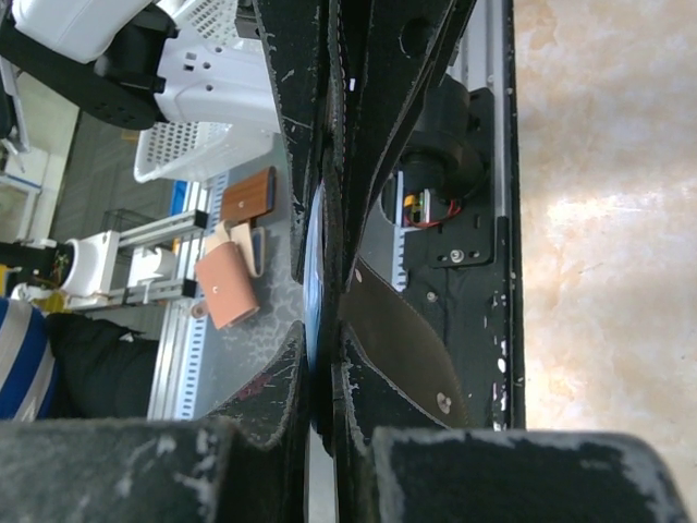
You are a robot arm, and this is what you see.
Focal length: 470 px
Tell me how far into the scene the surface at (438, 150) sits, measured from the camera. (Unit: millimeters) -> About 395 millimeters
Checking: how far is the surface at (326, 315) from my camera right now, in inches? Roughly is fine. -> About 5 inches
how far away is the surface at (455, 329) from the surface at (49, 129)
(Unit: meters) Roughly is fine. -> About 4.47 meters
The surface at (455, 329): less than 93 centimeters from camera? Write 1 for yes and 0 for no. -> 1
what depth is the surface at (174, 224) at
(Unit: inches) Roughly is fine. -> About 32 inches
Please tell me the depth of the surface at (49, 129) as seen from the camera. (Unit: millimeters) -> About 3886 millimeters
